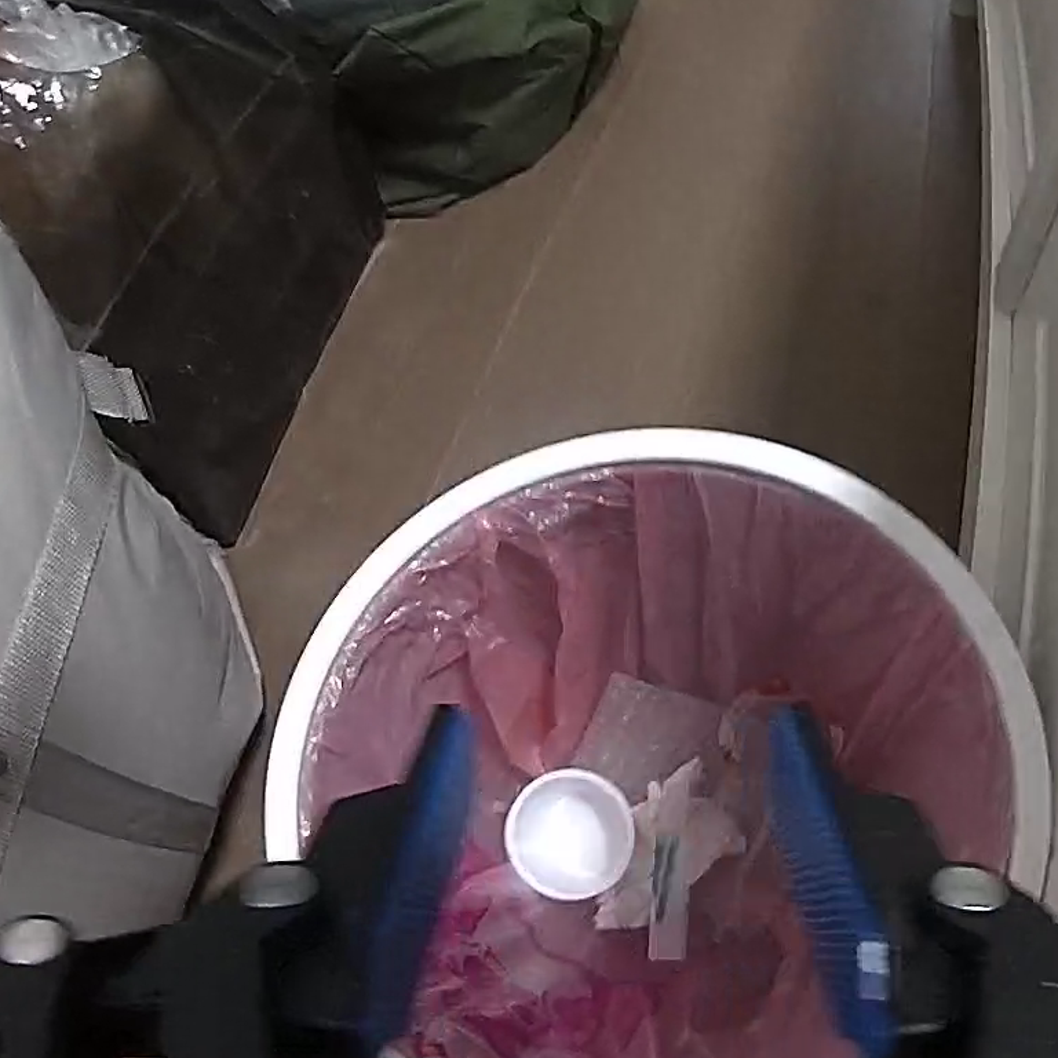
Let me check the distance from the round white lid at (569, 832) to the white-rimmed trash bin at (927, 554).
Answer:
The round white lid and the white-rimmed trash bin are 24.8 centimeters apart.
Would you say the round white lid is wider than 10 centimeters?
Answer:
no
In this picture, how far from the camera is the white-rimmed trash bin?
Answer:
From where the picture was taken, the white-rimmed trash bin is about 28.2 centimeters away.
depth from camera for the round white lid
Answer:
The distance from the camera to the round white lid is 42.6 centimeters.
